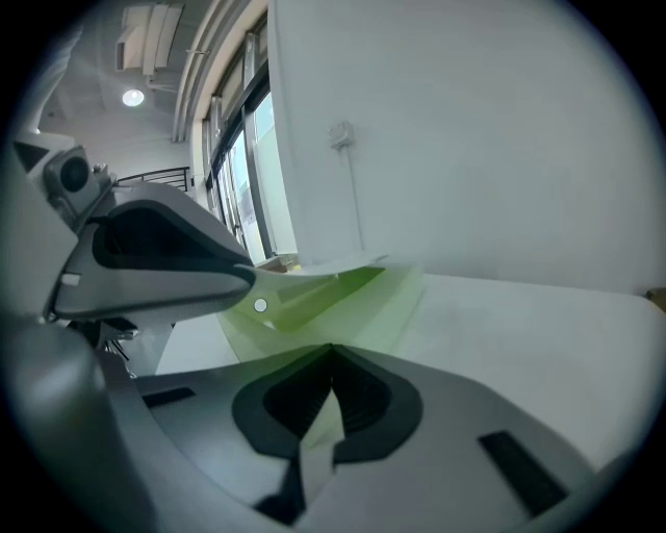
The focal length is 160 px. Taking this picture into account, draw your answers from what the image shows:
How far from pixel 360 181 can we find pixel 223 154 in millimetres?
2882

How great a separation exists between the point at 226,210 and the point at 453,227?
128.05 inches

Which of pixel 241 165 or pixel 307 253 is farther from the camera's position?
pixel 241 165

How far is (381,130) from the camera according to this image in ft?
1.30

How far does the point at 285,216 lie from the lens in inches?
54.97

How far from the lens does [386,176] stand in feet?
1.45

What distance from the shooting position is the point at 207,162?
2736 mm

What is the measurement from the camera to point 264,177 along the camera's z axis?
1454 mm

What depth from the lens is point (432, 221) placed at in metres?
0.40

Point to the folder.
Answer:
(324, 296)

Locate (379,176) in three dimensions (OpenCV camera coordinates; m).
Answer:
(0.145, -0.295, 0.459)

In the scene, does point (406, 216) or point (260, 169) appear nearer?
point (406, 216)

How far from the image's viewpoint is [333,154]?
535 mm

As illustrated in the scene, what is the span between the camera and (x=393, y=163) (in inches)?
16.32

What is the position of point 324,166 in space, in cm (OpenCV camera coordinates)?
(-4.3, -41.4, 57.7)

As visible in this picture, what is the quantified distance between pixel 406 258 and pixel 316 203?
441 millimetres

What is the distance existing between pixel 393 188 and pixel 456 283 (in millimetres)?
328
